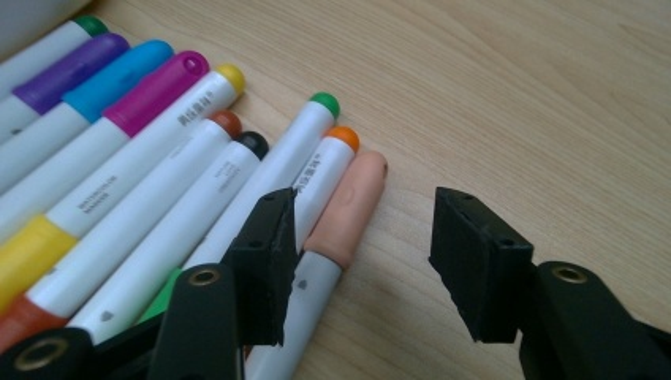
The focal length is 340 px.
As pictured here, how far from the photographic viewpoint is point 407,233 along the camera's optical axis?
0.443 feet

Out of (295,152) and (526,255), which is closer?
(526,255)

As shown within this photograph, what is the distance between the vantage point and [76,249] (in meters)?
0.110

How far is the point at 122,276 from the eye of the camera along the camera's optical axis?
0.107 m

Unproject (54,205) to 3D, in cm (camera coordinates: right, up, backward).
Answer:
(-9.7, -0.5, -11.8)

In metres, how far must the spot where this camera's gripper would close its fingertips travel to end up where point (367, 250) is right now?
0.024

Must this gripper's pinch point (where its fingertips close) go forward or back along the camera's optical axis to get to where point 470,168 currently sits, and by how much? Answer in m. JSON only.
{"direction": "forward", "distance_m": 0.037}

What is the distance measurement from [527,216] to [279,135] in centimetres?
11.0

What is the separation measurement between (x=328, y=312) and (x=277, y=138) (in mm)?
75

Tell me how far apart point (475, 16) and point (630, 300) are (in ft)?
0.507

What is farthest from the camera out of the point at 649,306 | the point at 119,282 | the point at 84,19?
the point at 84,19

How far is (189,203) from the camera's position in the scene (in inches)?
4.64

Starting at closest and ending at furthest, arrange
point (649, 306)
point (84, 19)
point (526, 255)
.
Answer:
point (526, 255) < point (649, 306) < point (84, 19)

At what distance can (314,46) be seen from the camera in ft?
0.564

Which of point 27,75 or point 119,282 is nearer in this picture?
point 119,282

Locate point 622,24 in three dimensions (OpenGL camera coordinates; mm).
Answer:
(165, 95, -195)

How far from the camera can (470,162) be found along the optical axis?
0.493ft

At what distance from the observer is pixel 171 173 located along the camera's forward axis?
0.403 ft

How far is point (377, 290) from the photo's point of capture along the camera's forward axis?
0.125m

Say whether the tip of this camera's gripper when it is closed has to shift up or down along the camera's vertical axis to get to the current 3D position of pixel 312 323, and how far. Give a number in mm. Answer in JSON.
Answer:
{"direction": "down", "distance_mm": 34}

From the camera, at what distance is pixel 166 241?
0.368ft

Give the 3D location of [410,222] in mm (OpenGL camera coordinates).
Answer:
(31, -12, -137)

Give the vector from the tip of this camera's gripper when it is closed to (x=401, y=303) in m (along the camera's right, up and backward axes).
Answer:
(0.015, -0.032, -0.012)

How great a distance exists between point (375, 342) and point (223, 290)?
2.94 inches

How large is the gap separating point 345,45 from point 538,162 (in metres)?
0.107

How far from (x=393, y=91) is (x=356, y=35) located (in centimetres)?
3.9

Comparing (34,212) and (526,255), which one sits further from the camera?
(34,212)
